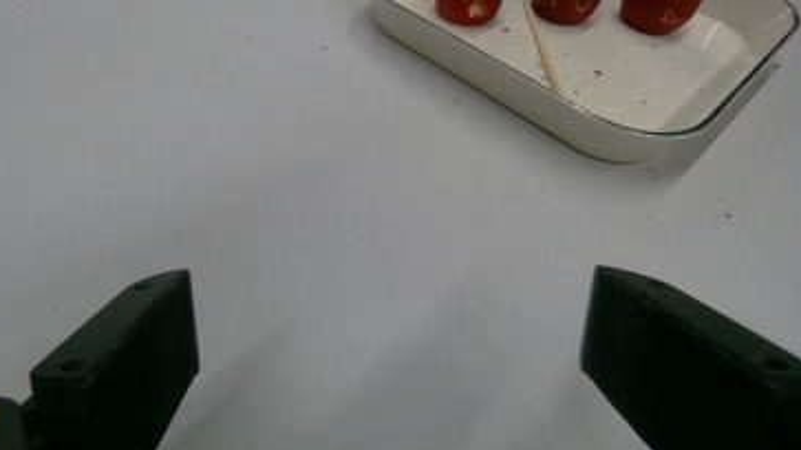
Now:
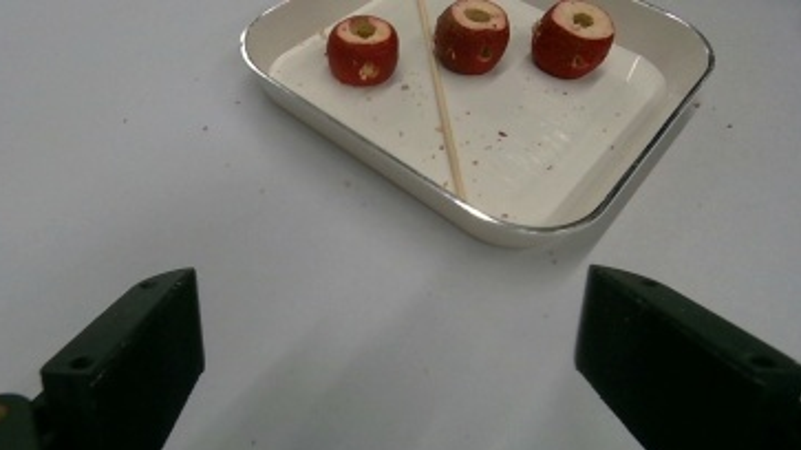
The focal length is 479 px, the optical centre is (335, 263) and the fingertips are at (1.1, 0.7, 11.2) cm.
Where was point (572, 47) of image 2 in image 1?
[664, 2]
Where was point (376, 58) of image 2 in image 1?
out of view
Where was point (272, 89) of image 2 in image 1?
[386, 10]
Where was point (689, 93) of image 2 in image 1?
[770, 53]
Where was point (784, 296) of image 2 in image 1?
out of view
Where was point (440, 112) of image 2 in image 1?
[540, 51]
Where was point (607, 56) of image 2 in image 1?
[694, 15]
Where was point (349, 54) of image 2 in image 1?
out of view
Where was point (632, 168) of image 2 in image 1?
[722, 105]
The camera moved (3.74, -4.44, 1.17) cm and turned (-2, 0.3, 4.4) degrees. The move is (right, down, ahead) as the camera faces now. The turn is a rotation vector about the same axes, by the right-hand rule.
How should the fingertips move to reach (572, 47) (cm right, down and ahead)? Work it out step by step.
Same point in image 1: (664, 2)
Lens distortion: small
Corrected for the turn = (664, 2) rotated by (2, -0.3, -4.4) degrees = (645, -44)
Disparity in y = -44 - 47 = -91 px
Pixels from centre = -44 - 263 = -307 px
Depth = (focal length * move down - pixels from centre * move ahead) / disparity = (479 * (-4.44) - (-307) * 1.17) / (-91) = (-2126.76 - (-359.19)) / (-91) = -1767.57 / (-91) = 19.4 cm
Right of the camera = (x - centre x) * depth / focal length = (572 - 335) * 19.4 / 479 = 9.6 cm
Down from the camera = (y - centre y) * depth / focal length = (47 - 263) * 19.4 / 479 = -8.7 cm
Offset = (right, down, depth) - fingertips = (9.6, -8.7, 19.4) - (1.1, 0.7, 11.2) = (8.5, -9.4, 8.2) cm
Would the fingertips close on that exact spot? no
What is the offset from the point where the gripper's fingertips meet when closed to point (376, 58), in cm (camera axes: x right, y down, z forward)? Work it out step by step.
Same point in image 1: out of view, so can't triangulate
Depth by eye ≈ 18.4 cm
Right of the camera = (x - centre x) * depth / focal length = (376 - 335) * 18.4 / 479 = 1.6 cm
Down from the camera = (y - centre y) * depth / focal length = (58 - 263) * 18.4 / 479 = -7.9 cm
Offset = (right, down, depth) - fingertips = (1.6, -7.9, 18.4) - (1.1, 0.7, 11.2) = (0.5, -8.6, 7.2) cm
Would the fingertips close on that exact spot? no
